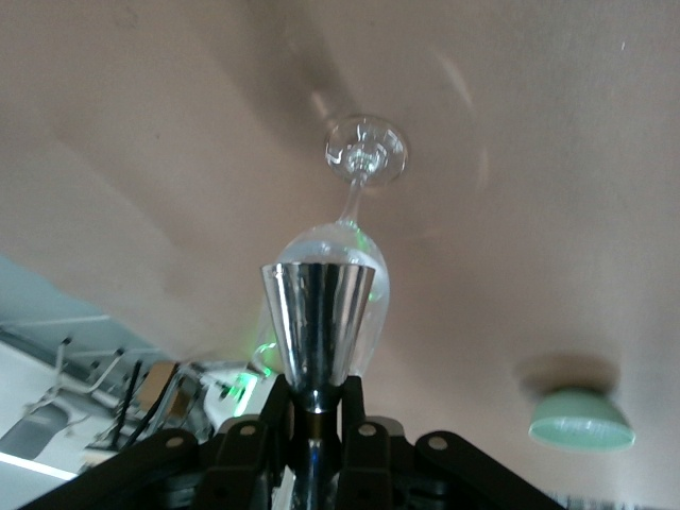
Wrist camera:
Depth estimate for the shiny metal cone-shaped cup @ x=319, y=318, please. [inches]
Approx. 5.1 in
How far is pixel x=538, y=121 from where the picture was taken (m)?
Approx. 0.291 m
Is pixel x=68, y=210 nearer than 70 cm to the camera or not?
Yes
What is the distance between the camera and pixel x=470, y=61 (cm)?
Approx. 26.8 cm
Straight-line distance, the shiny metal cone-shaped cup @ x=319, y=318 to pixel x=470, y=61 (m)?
Approx. 0.222 m
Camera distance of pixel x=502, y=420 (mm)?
Approx. 752 mm
